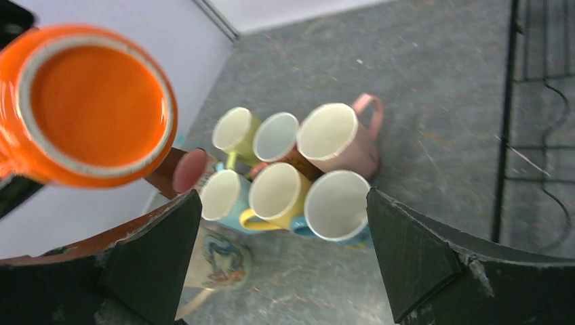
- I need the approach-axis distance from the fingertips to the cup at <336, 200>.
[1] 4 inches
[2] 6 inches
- [1] 4 inches
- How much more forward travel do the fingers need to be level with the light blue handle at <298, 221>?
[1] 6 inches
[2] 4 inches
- [2] 4 inches
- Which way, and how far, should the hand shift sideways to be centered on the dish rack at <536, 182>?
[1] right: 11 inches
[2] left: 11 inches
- [1] right: 11 inches
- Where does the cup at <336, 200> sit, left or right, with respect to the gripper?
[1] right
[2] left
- [1] right
